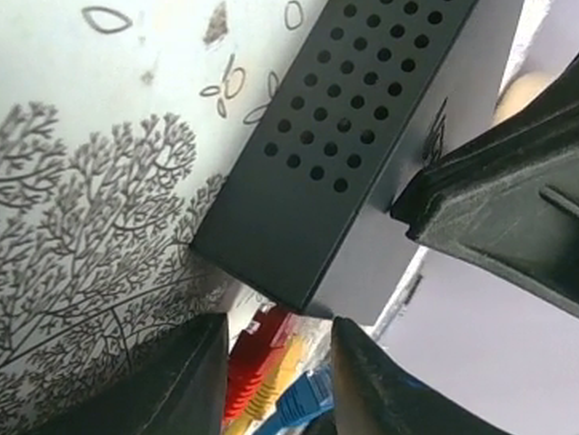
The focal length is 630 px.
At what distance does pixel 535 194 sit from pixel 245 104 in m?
0.078

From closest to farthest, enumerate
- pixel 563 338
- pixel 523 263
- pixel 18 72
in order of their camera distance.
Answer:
pixel 18 72, pixel 523 263, pixel 563 338

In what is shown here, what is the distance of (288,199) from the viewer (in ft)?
0.384

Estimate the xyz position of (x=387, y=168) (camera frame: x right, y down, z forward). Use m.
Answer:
(0.018, -0.009, 0.118)

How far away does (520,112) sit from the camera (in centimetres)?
15.5

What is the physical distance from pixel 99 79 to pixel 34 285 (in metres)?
0.028

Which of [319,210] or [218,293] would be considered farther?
[218,293]

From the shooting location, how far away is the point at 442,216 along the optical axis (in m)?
0.137

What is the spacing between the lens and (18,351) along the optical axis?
0.084 metres

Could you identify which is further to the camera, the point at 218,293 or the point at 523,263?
the point at 523,263

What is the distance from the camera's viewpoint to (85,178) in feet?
0.261

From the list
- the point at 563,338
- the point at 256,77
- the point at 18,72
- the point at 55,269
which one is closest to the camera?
the point at 18,72

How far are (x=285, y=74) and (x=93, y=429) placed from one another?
7.2 centimetres

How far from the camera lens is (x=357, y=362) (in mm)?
108

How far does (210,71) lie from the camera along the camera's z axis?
95 millimetres

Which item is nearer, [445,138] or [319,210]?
[319,210]

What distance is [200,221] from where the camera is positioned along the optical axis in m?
0.118

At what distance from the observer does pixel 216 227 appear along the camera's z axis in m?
0.118

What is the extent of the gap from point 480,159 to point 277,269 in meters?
0.057

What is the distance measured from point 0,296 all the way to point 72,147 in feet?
0.066

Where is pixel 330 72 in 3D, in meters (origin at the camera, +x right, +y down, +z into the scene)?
(0.008, -0.027, 0.118)

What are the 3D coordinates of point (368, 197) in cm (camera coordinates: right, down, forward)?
(1.4, -0.4, 11.6)
